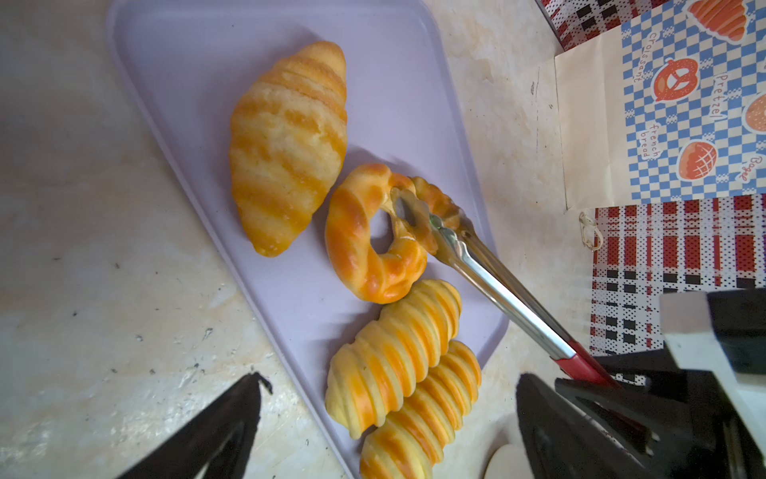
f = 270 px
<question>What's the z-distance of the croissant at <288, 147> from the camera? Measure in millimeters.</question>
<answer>About 150 mm.</answer>
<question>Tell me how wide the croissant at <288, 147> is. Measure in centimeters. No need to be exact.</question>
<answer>About 7 cm.</answer>
